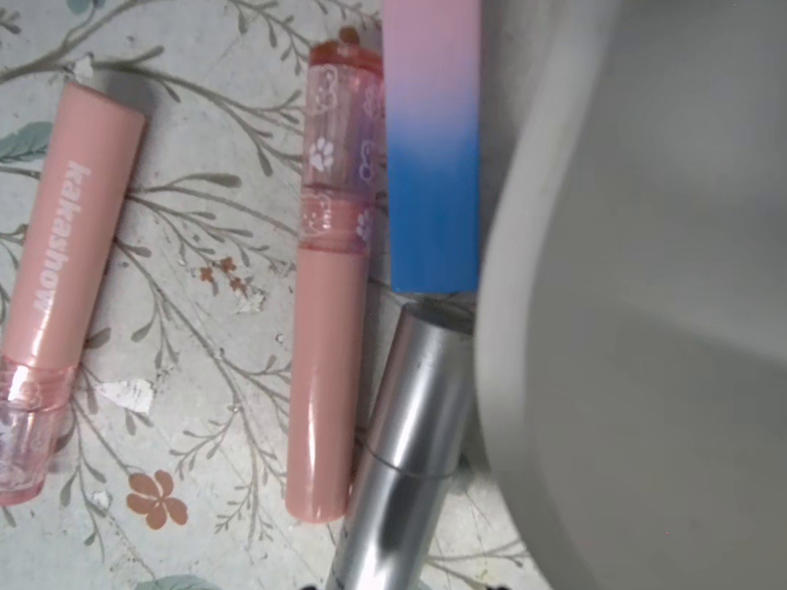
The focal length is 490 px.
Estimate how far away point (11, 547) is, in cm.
15.4
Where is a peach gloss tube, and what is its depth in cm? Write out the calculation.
Location: (96, 136)
Opposite edges: (14, 288), (92, 308)
Size in the image = sqrt((92 - 14)**2 + (308 - 288)**2) = 81 px
Physical size ~ 2.0 cm
Distance from the camera = focal length * physical size / size in the image = 490 * 2.0 / 81 = 12.1 cm
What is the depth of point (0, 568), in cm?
15.6
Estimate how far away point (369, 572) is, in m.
0.120
